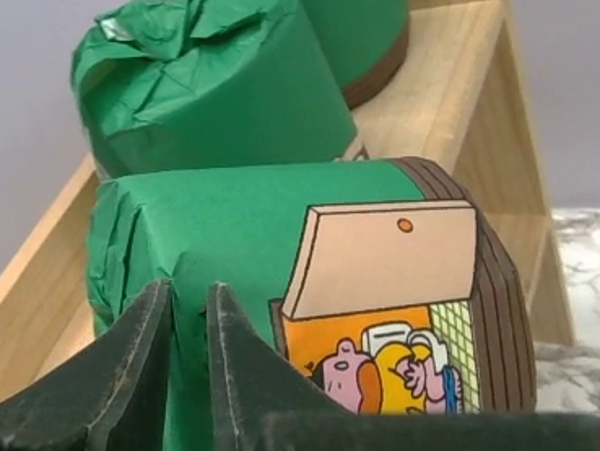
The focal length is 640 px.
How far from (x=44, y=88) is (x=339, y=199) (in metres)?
0.37

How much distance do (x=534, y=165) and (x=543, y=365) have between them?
277 mm

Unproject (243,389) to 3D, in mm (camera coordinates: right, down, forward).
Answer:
(-8, 21, 83)

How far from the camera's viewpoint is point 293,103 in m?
0.29

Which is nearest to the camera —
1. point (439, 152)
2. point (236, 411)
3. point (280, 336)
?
point (236, 411)

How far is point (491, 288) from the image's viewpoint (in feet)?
0.59

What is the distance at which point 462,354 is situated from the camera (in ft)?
0.56

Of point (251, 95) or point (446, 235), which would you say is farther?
point (251, 95)

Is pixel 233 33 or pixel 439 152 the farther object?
pixel 439 152

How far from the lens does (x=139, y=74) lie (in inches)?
11.11

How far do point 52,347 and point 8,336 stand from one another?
0.106 ft

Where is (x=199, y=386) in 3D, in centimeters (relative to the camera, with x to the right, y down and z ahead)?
(-2.3, 3.6, 14.1)

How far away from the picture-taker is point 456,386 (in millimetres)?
169

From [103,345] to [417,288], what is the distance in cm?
9.6

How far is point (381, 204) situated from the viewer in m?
0.18

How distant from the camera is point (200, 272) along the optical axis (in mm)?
152

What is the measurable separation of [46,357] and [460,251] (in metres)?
0.26

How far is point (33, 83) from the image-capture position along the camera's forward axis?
0.46 metres

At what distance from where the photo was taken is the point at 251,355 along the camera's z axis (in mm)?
97

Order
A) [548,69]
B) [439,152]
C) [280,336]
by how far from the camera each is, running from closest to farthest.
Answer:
[280,336] → [439,152] → [548,69]

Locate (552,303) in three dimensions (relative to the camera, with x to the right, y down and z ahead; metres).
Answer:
(0.245, 0.076, 0.661)

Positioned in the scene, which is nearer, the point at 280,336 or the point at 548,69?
the point at 280,336

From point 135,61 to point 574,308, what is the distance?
60.8 centimetres
